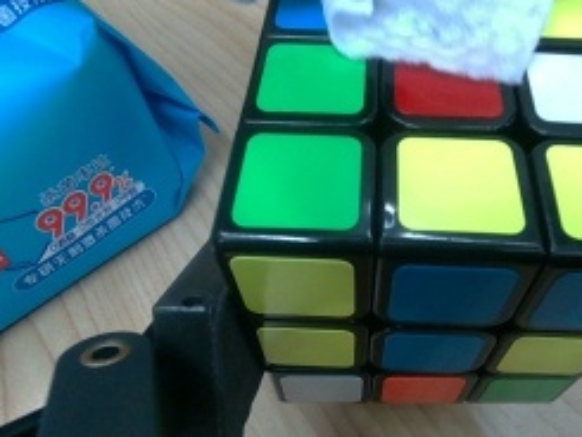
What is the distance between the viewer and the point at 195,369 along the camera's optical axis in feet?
0.214

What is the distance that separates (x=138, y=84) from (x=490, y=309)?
11.3cm

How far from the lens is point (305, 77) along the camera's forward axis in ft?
0.211

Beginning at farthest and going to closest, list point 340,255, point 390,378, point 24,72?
point 24,72
point 390,378
point 340,255

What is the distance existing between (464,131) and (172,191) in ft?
0.373

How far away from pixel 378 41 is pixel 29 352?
0.415ft

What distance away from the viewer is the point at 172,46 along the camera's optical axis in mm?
222

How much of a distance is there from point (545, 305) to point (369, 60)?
0.037 m

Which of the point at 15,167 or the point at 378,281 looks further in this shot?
the point at 15,167

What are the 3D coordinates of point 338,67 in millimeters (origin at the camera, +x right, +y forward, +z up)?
(6, 65, 19)

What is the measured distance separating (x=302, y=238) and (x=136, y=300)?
0.111 m

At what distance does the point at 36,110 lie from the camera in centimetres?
11.7

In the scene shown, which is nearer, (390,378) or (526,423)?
(390,378)

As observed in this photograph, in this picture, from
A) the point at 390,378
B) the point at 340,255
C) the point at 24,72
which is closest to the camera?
the point at 340,255

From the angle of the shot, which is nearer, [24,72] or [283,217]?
[283,217]

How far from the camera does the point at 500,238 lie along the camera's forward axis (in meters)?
0.050

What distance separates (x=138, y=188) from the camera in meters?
0.148

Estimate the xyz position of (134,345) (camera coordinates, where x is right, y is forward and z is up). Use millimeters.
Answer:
(-19, 66, -16)

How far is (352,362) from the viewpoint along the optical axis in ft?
0.244

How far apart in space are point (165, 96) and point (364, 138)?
9.9 cm

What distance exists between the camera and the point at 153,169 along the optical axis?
14.9 centimetres

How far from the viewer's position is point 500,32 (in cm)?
6.2

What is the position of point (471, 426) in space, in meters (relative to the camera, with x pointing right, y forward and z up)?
(0.045, 0.123, -0.052)
